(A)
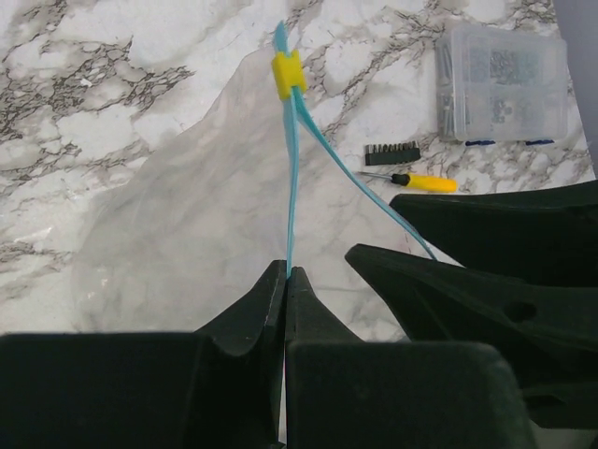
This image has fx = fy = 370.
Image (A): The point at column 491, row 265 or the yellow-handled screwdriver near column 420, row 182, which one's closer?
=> the point at column 491, row 265
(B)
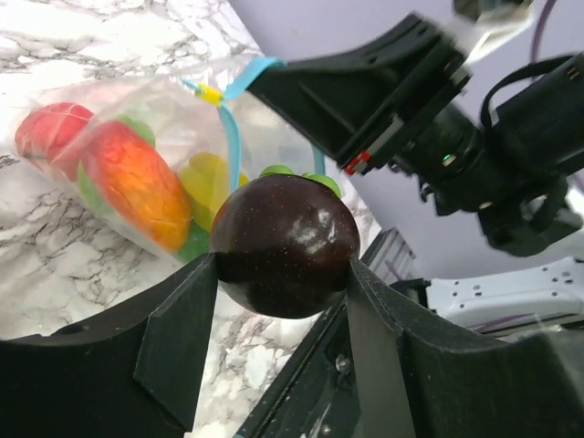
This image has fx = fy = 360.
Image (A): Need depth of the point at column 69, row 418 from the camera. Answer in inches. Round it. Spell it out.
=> one inch
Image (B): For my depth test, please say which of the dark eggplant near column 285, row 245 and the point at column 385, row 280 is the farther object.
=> the point at column 385, row 280
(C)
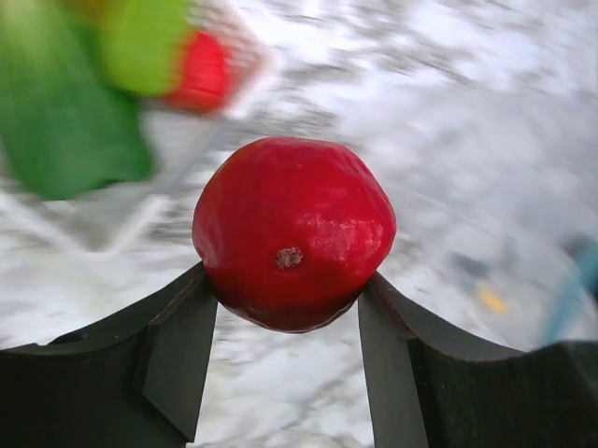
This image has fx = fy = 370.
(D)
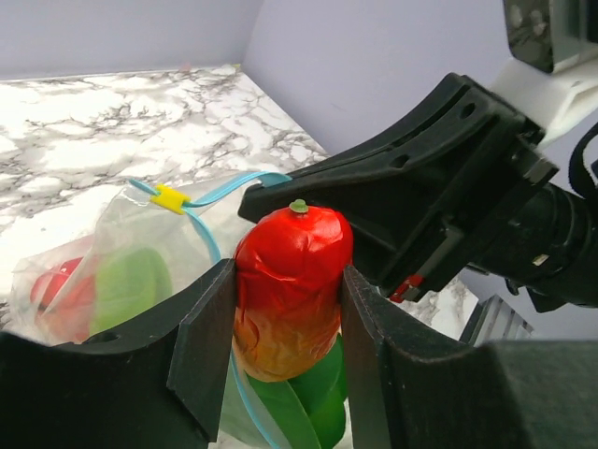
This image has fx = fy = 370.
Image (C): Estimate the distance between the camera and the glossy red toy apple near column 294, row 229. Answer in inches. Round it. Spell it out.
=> four inches
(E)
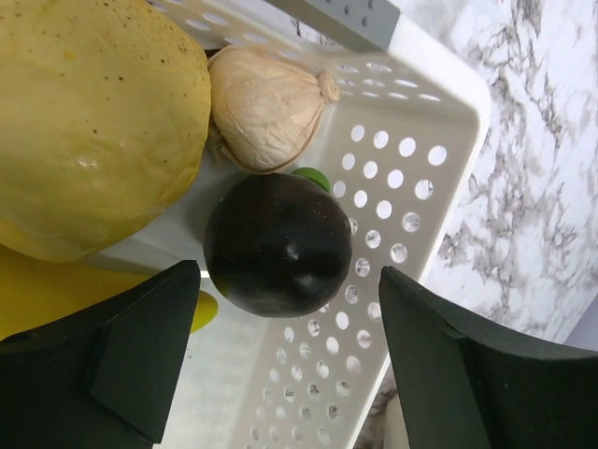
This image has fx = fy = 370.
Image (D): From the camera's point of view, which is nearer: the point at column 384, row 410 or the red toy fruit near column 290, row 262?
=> the point at column 384, row 410
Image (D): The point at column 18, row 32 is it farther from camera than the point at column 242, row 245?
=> yes
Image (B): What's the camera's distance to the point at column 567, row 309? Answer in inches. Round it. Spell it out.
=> seventeen inches
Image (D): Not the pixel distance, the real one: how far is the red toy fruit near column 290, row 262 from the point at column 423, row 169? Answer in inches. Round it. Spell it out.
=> three inches
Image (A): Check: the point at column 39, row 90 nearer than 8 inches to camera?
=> no
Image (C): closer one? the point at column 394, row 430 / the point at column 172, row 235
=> the point at column 394, row 430
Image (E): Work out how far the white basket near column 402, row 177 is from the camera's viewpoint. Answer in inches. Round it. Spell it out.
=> six inches
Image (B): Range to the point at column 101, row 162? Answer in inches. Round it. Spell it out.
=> ten inches
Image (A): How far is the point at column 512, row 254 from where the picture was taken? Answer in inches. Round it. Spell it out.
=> six inches
